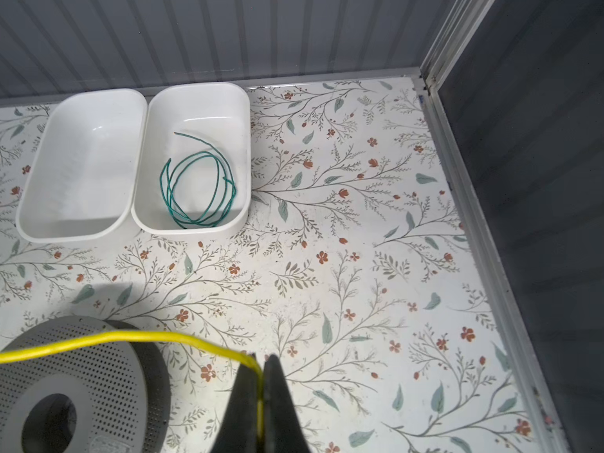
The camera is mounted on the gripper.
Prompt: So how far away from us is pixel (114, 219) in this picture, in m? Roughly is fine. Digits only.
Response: 0.38

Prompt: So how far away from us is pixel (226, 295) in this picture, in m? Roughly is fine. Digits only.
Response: 0.36

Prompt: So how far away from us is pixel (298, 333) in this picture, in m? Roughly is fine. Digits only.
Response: 0.35

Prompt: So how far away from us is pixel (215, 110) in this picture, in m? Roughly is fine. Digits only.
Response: 0.44

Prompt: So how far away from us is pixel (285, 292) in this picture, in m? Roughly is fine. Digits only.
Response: 0.37

